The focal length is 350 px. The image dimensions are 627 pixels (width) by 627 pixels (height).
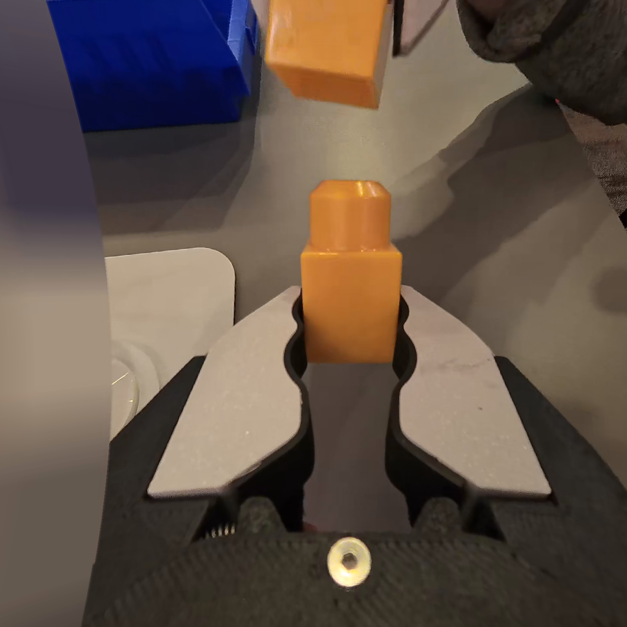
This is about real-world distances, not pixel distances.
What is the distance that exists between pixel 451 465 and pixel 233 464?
4.1 centimetres

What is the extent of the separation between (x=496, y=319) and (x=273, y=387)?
7.60 inches

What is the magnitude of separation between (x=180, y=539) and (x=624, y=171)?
1785mm

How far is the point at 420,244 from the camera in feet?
0.843

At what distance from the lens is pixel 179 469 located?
0.067 metres

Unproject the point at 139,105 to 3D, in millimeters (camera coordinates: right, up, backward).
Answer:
(-147, 180, -325)

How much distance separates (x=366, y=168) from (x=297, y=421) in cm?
27.3

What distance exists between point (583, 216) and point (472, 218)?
0.086m

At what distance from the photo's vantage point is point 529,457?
62 millimetres

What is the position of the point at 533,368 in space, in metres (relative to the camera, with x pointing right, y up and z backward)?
(0.141, -0.035, -0.206)

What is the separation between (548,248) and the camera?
24.2cm

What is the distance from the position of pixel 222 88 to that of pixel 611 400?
1.213ft

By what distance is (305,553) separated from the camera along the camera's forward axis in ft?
0.163

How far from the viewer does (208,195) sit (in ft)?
0.995

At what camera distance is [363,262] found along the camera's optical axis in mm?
107

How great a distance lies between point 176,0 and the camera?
0.248 meters

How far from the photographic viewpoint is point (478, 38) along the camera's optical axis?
243 mm

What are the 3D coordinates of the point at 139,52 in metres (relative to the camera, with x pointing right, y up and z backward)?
(-0.127, 0.195, -0.282)
